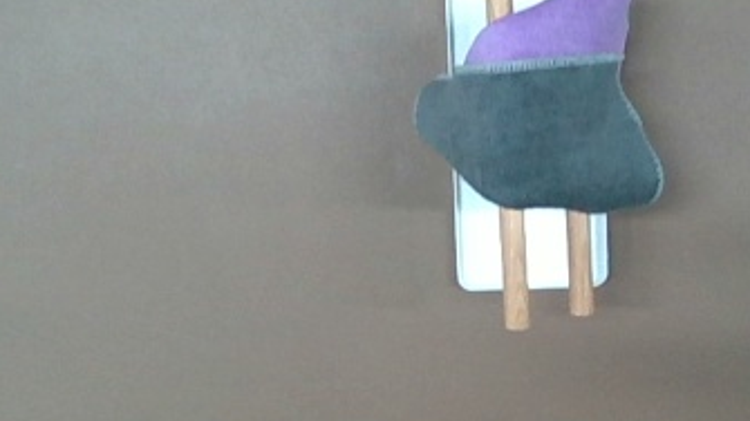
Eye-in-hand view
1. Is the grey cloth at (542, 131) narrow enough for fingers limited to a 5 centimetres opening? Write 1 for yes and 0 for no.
0
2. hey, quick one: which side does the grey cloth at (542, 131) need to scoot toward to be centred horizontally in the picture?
left
